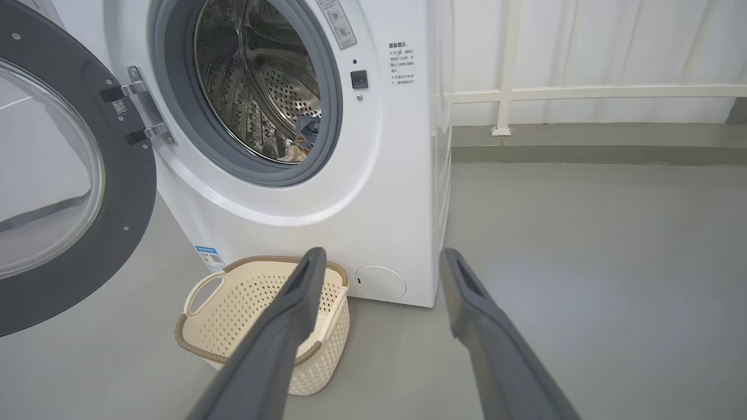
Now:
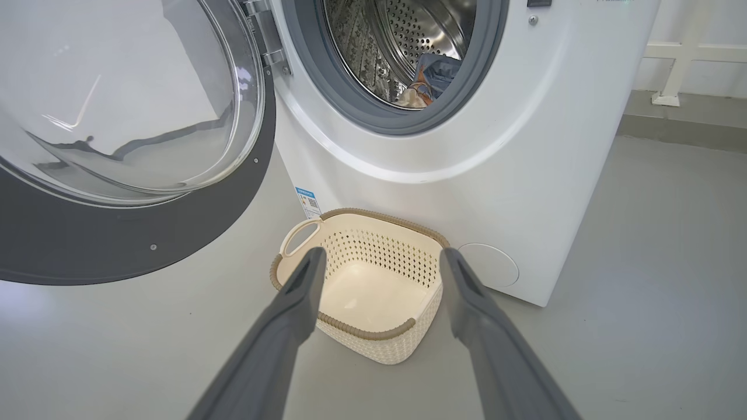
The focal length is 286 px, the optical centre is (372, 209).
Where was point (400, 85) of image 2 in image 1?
[287, 141]
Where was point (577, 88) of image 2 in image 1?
[398, 140]
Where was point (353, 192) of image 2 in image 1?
[253, 242]
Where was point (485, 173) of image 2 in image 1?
[356, 208]
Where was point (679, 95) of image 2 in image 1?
[509, 126]
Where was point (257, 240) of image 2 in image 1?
[157, 310]
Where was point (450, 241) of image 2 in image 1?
[345, 268]
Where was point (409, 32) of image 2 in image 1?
[287, 97]
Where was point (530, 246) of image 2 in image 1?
[405, 260]
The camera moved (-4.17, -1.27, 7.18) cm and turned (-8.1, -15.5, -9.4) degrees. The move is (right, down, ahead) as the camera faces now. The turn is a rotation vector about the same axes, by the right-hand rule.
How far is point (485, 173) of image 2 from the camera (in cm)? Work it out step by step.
Same point in image 1: (356, 208)
Lens distortion: small
With the camera's turn undone = (356, 208) rotated by (8.1, 15.5, 9.4) degrees = (438, 171)
Shift in x = 438 - 485 = -47 px
Pixels from centre = 438 - 372 = 66 px
Depth = (focal length * move right - pixels from centre * move ahead) / shift = (286 * (-4.17) - 66 * 7.18) / (-47) = (-1192.62 - 473.88) / (-47) = -1666.5 / (-47) = 35.5 cm
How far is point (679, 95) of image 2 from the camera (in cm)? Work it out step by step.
Same point in image 1: (509, 126)
Lens distortion: too large to triangulate
Depth: about 72.3 cm
